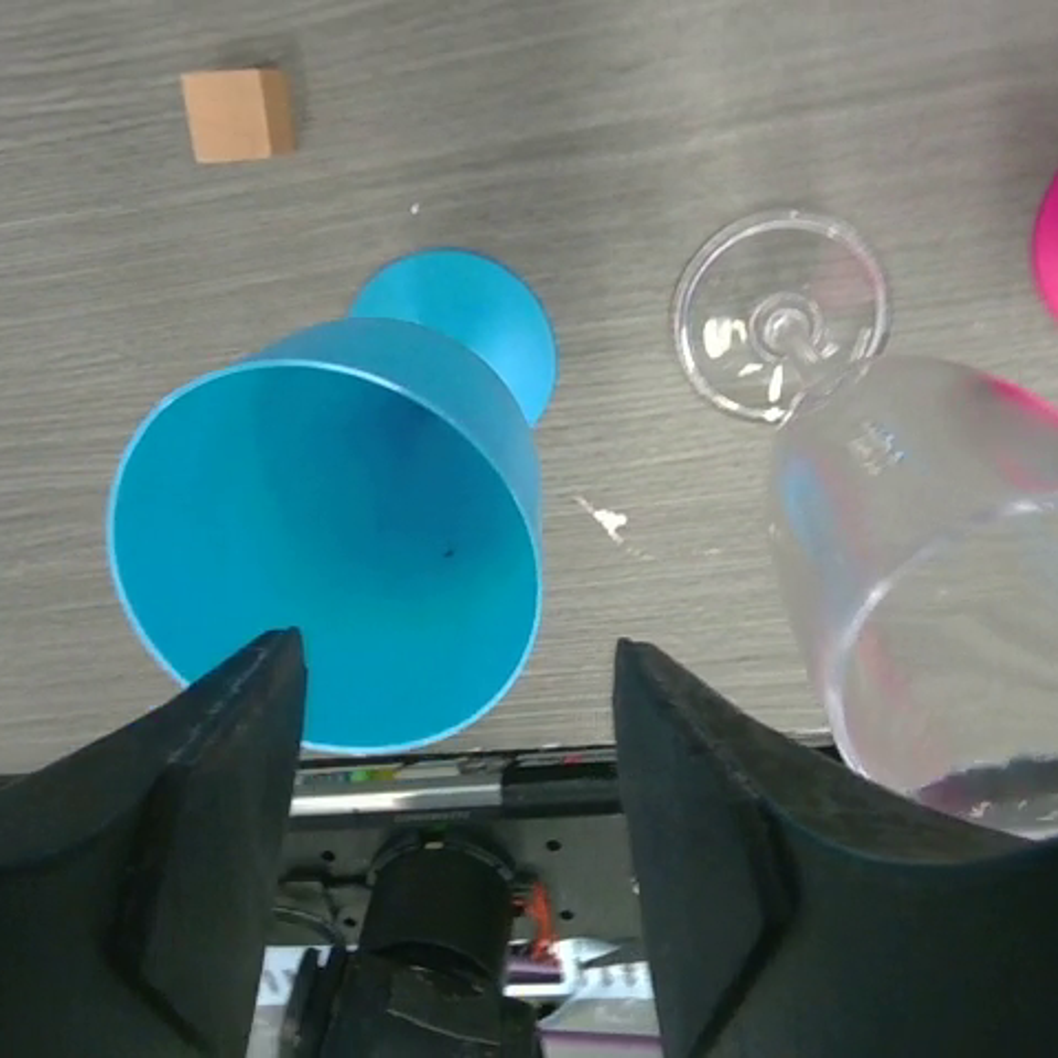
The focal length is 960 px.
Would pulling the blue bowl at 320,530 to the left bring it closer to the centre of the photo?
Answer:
no
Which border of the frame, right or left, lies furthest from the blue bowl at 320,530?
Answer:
right
